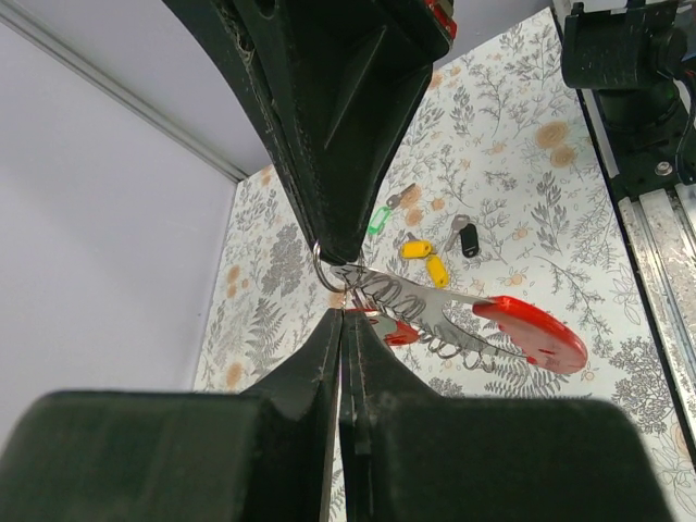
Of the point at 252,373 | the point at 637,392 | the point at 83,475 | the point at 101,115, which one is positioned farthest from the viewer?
the point at 101,115

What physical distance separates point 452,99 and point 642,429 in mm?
512

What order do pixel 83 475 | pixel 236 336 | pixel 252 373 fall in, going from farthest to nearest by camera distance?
pixel 236 336 > pixel 252 373 > pixel 83 475

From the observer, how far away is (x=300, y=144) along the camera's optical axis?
0.127 m

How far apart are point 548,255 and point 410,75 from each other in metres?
0.367

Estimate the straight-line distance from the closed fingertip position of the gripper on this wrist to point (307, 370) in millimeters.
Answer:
60

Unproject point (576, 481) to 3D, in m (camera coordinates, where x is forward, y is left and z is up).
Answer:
(0.030, -0.016, -0.015)

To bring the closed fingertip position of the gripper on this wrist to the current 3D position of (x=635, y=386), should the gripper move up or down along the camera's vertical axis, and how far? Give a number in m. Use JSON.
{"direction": "down", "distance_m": 0.085}

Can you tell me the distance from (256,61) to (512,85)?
22.28 inches

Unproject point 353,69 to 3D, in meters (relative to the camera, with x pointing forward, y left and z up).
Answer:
(0.140, -0.001, 0.066)

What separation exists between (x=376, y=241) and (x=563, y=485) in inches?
23.80

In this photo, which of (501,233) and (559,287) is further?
(501,233)

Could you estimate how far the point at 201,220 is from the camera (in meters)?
0.928

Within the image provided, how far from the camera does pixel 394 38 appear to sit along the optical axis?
5.58 inches

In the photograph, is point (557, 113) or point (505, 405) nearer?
point (505, 405)

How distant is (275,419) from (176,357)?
33.09 inches

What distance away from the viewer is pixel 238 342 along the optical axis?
0.741 m

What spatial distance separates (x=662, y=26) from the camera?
1.128 feet

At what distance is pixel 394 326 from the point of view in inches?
6.63

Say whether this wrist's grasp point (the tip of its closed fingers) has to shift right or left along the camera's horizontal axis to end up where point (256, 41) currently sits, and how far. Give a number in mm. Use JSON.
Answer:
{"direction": "left", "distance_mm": 24}

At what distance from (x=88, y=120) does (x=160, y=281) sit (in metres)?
0.325

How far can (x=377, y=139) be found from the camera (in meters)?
0.150

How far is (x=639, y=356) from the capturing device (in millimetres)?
369

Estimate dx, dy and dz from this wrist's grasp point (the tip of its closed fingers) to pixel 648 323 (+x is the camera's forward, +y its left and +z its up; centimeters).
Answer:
(22.8, -27.3, -3.3)

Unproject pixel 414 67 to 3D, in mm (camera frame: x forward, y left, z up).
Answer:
(151, -23, 72)

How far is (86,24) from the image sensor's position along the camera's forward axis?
72.8 centimetres
